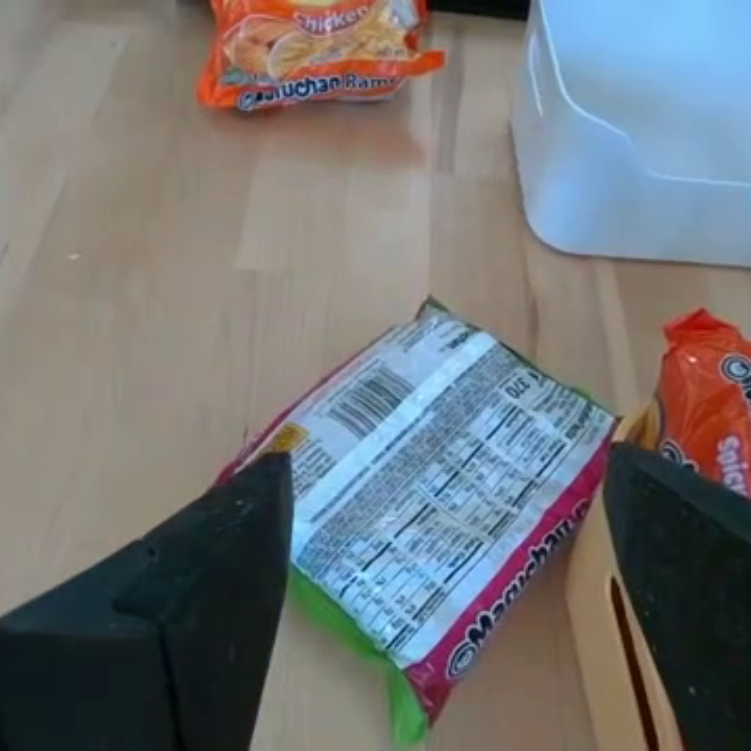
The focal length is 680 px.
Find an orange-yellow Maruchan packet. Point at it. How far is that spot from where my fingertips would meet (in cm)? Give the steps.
Where the fingertips would meet: pixel (438, 489), depth ≈ 10.9 cm
Orange-yellow Maruchan packet: pixel (303, 51), depth ≈ 37.2 cm
Ahead = object depth - fingertip depth = 37.2 - 10.9 = 26.3 cm
Right of the fingertips ≈ -4.9 cm
Down from the fingertips ≈ -19.7 cm
Distance = √(ahead² + right² + down²) = √(26.3² + (-4.9)² + (-19.7)²) = 33.2 cm
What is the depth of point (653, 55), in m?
0.389
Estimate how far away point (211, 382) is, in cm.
28.5
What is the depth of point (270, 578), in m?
0.092
